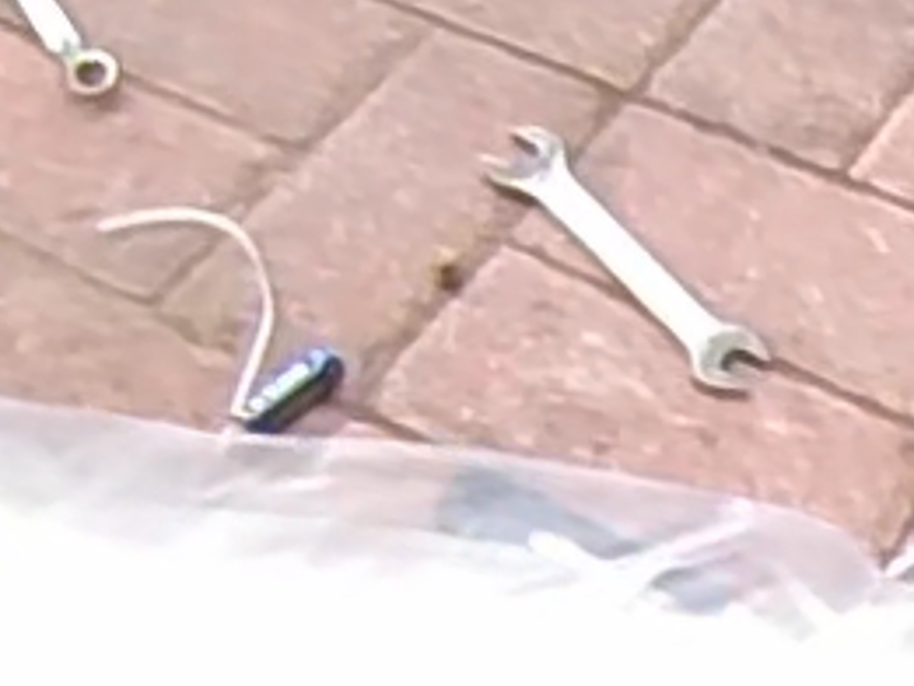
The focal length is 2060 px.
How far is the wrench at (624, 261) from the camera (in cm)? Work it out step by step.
Opposite edges: (509, 131), (753, 368)
True size parallel to the image plane ≈ 13.4 cm
Apparent size = √((753 − 509)² + (368 − 131)²) = 340 px
Distance = focal length × true size ÷ apparent size = 2060 × 13.4 ÷ 340 = 81.2 cm
